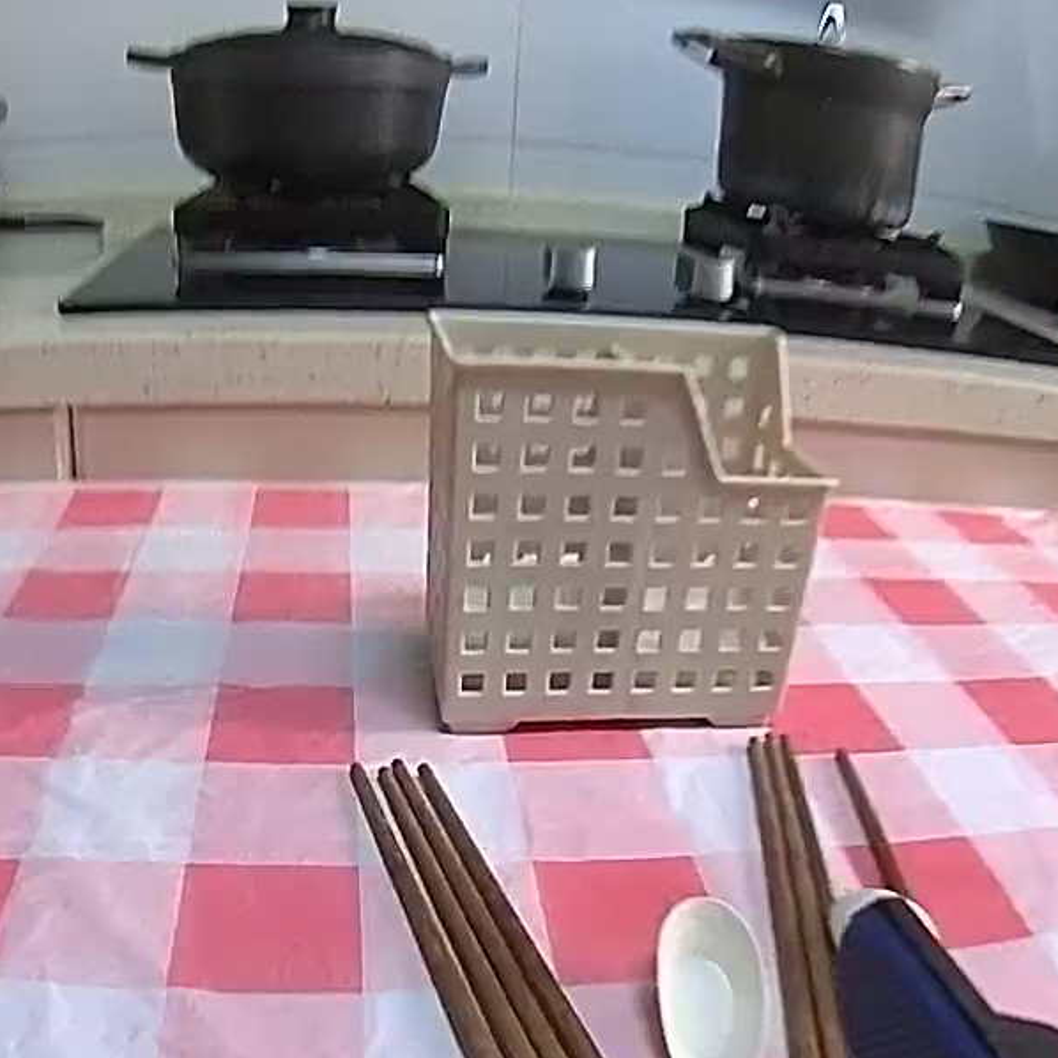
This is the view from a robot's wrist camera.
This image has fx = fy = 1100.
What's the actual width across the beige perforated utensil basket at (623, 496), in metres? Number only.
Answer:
0.145
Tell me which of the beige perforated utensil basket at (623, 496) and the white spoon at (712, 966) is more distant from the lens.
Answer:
beige perforated utensil basket
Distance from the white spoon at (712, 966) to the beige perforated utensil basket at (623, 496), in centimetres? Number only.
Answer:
16.7
